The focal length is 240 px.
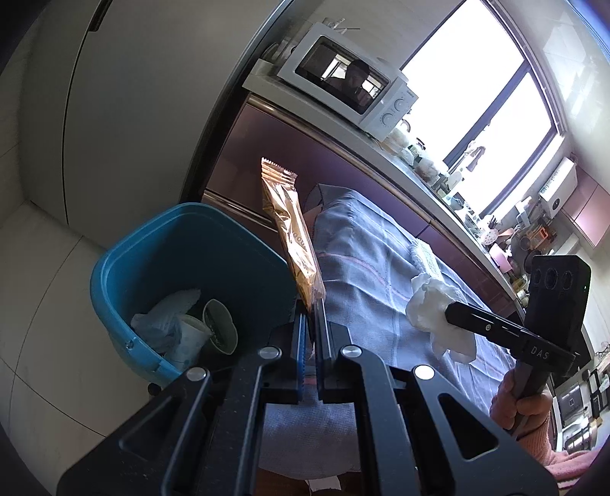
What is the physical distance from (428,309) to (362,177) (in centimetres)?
55.5

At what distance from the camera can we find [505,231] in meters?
1.430

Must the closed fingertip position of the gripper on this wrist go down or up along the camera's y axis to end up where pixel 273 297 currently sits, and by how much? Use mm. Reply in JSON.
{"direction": "down", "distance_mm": 31}

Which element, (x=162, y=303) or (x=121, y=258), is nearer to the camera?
(x=121, y=258)

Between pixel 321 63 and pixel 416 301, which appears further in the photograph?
pixel 321 63

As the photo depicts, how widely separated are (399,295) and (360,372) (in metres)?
0.263

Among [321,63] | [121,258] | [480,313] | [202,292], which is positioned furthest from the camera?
[321,63]

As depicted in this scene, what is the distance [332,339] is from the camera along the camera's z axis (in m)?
0.091

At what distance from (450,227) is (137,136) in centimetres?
106.8

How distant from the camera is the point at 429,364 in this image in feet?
0.778

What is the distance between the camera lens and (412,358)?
0.226 metres

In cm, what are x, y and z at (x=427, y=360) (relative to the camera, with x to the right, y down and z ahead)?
(14.8, 14.0, 23.8)

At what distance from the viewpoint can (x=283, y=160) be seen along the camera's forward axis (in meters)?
0.610

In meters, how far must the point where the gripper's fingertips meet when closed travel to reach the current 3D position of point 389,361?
0.136

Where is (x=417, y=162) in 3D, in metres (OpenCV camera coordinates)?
(0.623, -0.476, 1.168)

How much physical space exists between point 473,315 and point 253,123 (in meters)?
0.601

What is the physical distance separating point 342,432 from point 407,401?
104mm

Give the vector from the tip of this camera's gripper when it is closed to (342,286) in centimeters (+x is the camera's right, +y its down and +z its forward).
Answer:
(3.6, 0.6, 10.8)

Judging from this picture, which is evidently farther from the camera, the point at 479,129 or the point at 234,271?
the point at 479,129

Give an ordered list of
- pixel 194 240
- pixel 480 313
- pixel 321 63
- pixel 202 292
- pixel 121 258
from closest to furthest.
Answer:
pixel 480 313 → pixel 121 258 → pixel 194 240 → pixel 202 292 → pixel 321 63

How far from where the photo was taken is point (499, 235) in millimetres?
1439

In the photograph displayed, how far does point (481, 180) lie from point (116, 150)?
2.109 metres

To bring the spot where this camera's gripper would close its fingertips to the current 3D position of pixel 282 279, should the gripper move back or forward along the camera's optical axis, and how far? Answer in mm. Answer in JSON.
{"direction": "forward", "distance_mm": 163}

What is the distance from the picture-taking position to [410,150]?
114.5 cm

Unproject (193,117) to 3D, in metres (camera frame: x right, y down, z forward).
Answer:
(-0.256, -0.290, 0.427)

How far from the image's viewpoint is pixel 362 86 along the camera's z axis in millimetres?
629

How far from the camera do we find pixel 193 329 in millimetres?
250
